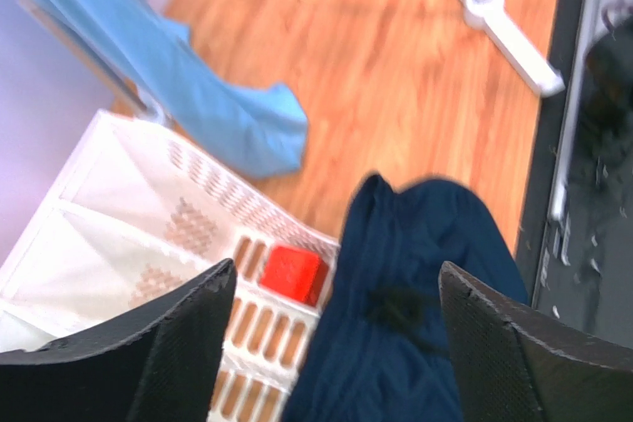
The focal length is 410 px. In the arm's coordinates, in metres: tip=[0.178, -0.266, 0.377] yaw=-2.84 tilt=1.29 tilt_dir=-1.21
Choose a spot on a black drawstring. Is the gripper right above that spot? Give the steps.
Black drawstring: at (398, 303)
Where the gripper would land: (401, 348)
Offset right in the picture ~ -0.001 m
Offset up in the picture ~ 0.041 m
Picture right, in the arm's axes = (cos(yaw), sin(yaw)) = (cos(-2.84), sin(-2.84)) = (-0.955, -0.297)
Picture up, in the arm's axes = (-sin(yaw), cos(yaw)) = (0.297, -0.955)
Move = offset right * picture right + offset up * picture up = -0.001 * (-0.955, -0.297) + 0.041 * (0.297, -0.955) = (0.013, -0.039) m
Target = tip + move = (0.178, -0.266) + (0.013, -0.039) = (0.191, -0.305) m
Length of the move = sqrt(0.013**2 + (-0.039)**2) = 0.041 m
Lined up (within 0.02 m)? 0.041 >= 0.02, so no
